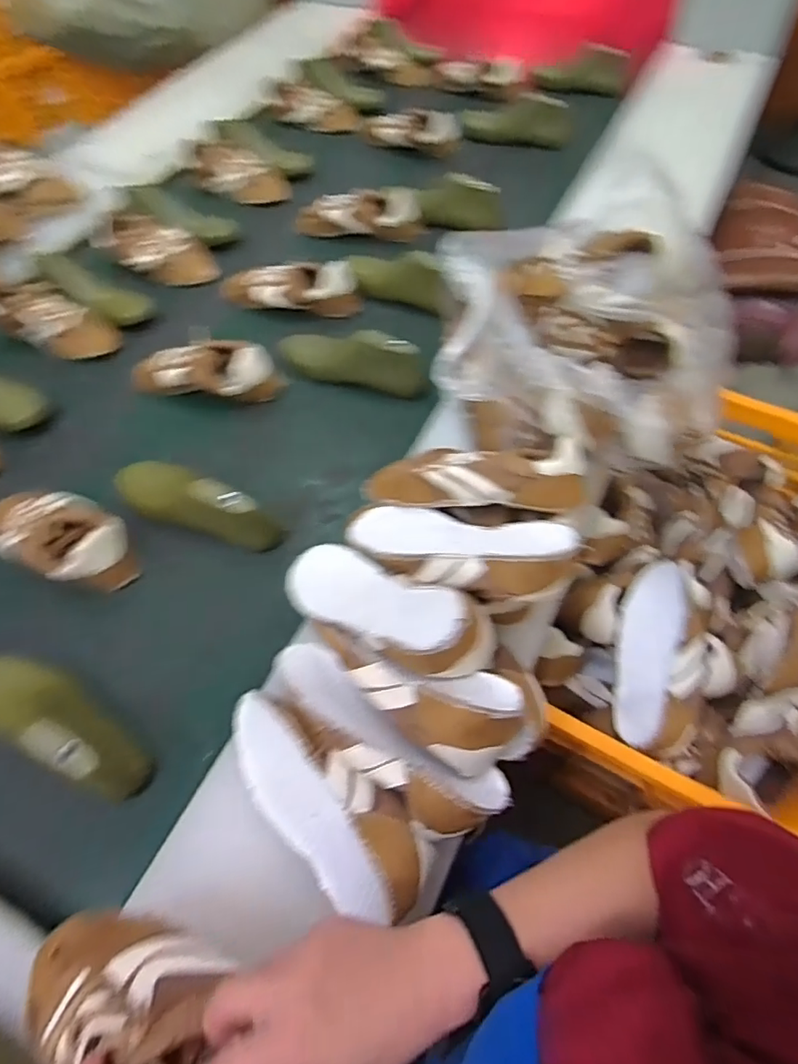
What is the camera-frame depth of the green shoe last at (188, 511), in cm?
68.8
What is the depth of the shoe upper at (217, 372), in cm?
81.7
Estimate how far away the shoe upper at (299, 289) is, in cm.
92.8
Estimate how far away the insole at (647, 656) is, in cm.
70.0
